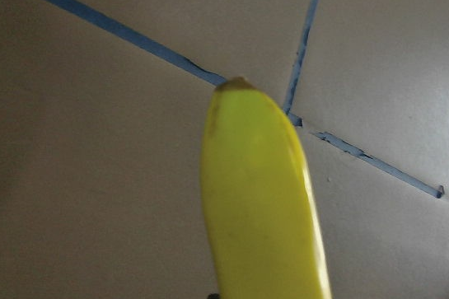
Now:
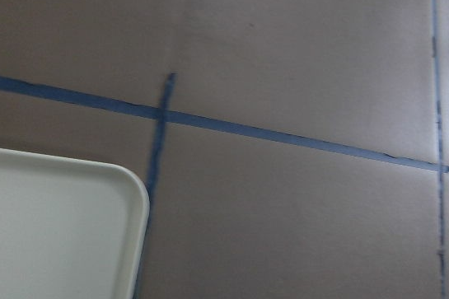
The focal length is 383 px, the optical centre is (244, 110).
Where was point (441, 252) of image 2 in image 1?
hidden
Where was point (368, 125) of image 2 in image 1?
[168, 7]
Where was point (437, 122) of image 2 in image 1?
[302, 55]
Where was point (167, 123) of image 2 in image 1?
out of view
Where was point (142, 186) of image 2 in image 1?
out of view
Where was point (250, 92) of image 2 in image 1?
out of view
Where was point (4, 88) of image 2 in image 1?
out of view
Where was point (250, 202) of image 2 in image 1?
out of view
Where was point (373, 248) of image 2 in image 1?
[110, 183]
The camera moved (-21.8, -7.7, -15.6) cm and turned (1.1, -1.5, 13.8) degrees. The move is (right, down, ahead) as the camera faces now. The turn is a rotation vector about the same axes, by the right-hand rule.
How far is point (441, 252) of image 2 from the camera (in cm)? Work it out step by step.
Same point in image 1: hidden, so can't triangulate
Estimated depth ~ 49.4 cm
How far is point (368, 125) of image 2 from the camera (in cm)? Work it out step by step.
Same point in image 1: (168, 7)
Lens distortion: small
With the camera's turn undone = (168, 7) rotated by (-1.1, 1.5, -13.8) degrees = (157, 35)
Disparity in x = 157 - 368 = -211 px
Pixels from centre = 157 - 244 = -87 px
Depth = (focal length * move right - pixels from centre * move ahead) / disparity = (383 * (-21.8) - (-87) * (-15.6)) / (-211) = (-8349.4 - 1357.2) / (-211) = -9706.6 / (-211) = 46.0 cm
